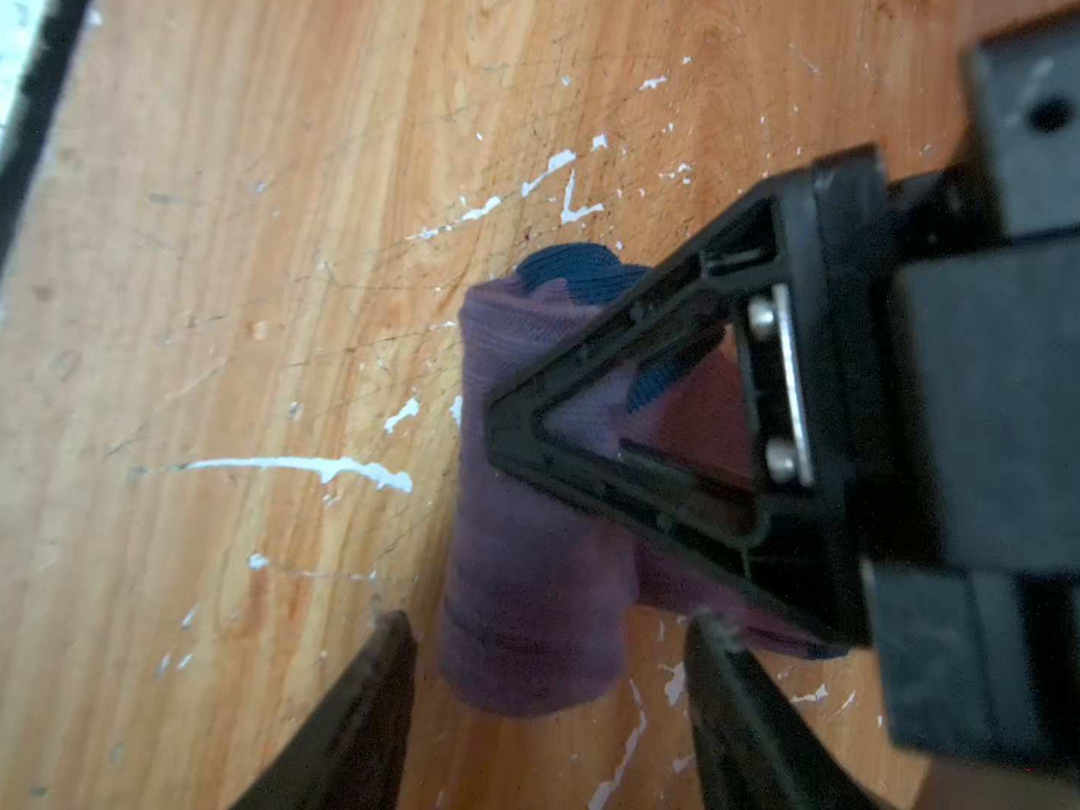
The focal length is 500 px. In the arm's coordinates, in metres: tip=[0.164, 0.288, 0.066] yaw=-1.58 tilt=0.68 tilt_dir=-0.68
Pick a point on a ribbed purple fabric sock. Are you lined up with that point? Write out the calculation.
Ribbed purple fabric sock: at (551, 571)
Going straight down, the gripper lands at: (503, 590)
Offset right in the image ≈ 0.011 m
Offset up in the image ≈ 0.003 m
Image right, in the arm's axes = (cos(yaw), sin(yaw)) = (cos(-1.58), sin(-1.58)) = (-0.009, -1.000)
Image up, in the arm's axes = (-sin(yaw), cos(yaw)) = (1.000, -0.009)
Move = offset right × image right + offset up × image up = 0.011 × (-0.009, -1.000) + 0.003 × (1.000, -0.009) = (0.003, -0.011) m
New position = tip + move = (0.164, 0.288) + (0.003, -0.011) = (0.167, 0.277) m
Length of the move = √(0.003² + (-0.011)²) = 0.011 m
Lined up (within 0.02 m)? 0.011 < 0.02, so yes
